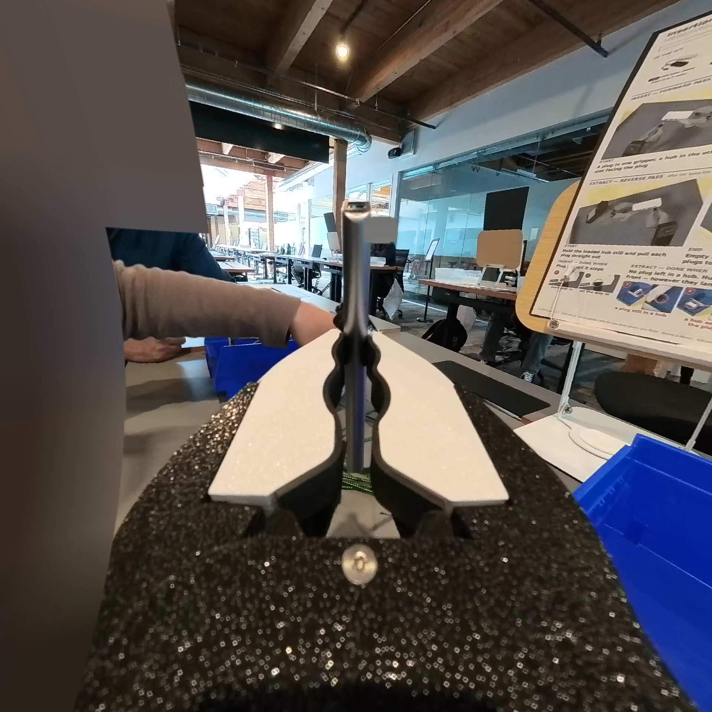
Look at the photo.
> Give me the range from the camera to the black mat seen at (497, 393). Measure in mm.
589mm
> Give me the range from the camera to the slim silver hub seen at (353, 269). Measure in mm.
107mm
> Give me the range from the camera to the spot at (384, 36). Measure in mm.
3679mm
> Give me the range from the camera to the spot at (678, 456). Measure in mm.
261mm
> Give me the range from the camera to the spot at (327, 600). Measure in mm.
45mm
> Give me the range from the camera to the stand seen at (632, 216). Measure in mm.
392mm
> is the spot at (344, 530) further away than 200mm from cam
yes
